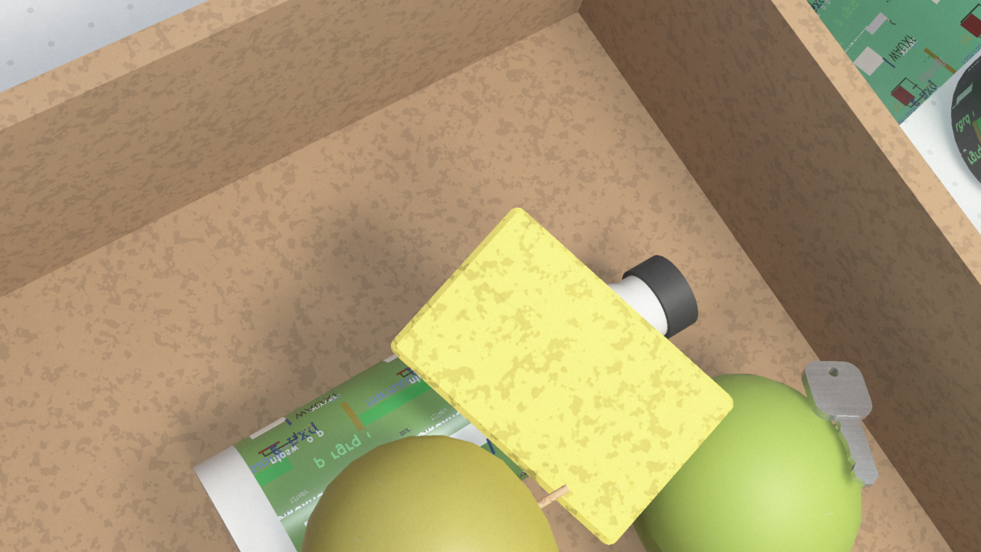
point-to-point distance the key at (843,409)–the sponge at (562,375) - 4.1 inches.
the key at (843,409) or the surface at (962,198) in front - The key at (843,409).
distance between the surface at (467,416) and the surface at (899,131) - 6.7 inches.
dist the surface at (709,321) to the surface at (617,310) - 4.9 inches.
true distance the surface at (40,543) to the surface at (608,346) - 8.5 inches.
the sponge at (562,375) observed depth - 14.9 inches.
